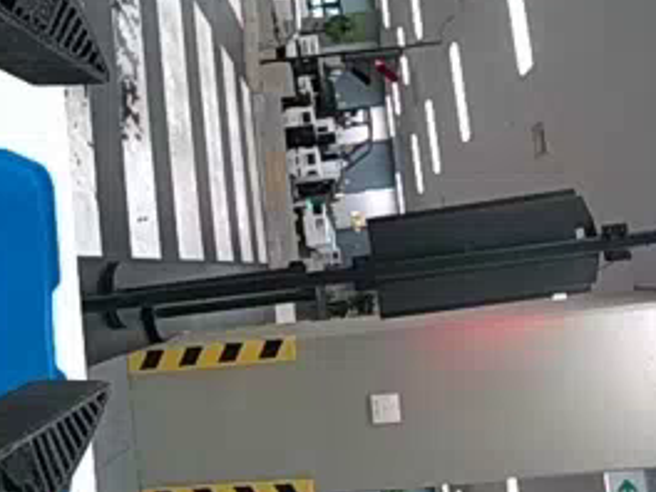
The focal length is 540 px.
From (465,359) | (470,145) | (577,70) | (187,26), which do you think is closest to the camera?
(465,359)

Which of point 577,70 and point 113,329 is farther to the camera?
point 577,70

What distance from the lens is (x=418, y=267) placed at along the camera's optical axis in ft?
5.604

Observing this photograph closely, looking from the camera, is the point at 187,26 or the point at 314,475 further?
the point at 187,26

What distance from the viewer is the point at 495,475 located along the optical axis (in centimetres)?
239.4

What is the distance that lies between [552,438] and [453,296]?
1042 millimetres

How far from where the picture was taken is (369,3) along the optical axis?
28.044 feet

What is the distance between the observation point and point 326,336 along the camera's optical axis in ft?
8.096

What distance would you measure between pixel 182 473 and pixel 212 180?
2604 millimetres

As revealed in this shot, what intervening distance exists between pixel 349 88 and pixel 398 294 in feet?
27.599

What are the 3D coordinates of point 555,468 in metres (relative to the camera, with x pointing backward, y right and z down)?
(-2.381, 0.972, 0.955)

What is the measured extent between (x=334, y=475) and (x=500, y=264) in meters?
1.308

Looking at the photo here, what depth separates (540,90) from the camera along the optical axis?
14.305ft

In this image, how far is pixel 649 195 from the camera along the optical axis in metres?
2.941

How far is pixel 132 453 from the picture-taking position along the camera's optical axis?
8.010 feet

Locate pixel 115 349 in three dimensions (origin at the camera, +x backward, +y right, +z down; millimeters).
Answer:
(-2437, -974, 471)

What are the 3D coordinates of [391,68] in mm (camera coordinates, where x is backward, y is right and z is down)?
(-7438, 868, -2467)

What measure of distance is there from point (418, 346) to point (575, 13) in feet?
8.496

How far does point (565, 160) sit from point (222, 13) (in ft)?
12.423

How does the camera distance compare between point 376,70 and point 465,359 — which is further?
point 376,70

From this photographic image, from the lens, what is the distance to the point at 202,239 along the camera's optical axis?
13.196 feet

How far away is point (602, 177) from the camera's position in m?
3.460

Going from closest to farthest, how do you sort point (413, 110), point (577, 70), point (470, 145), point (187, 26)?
point (577, 70), point (187, 26), point (470, 145), point (413, 110)
